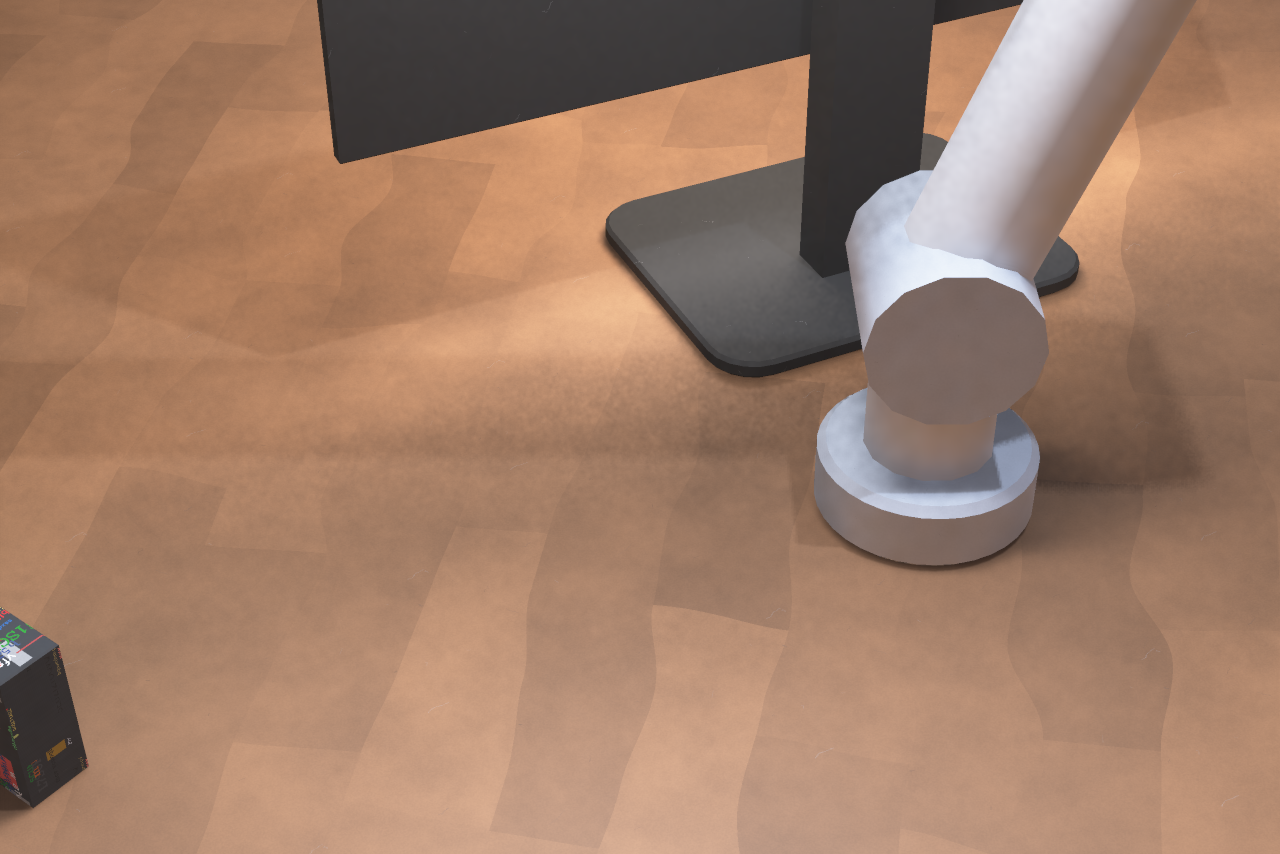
The distance from the camera to the monitor at (x=704, y=236) is 44 in.
The z-distance from the camera to point (x=323, y=153) is 47 in.
The estimated depth of point (x=1133, y=85) from the camera is 31 in.
Given point (x=497, y=88) and point (x=165, y=26), the farther one from the lens is point (x=165, y=26).
Of the two, point (x=495, y=258) and point (x=762, y=591), the farther is point (x=495, y=258).
From where the picture was taken, point (x=299, y=666) is about 34 in away.
The segment joining point (x=762, y=591) and the monitor at (x=704, y=236) has a length of 11 in.
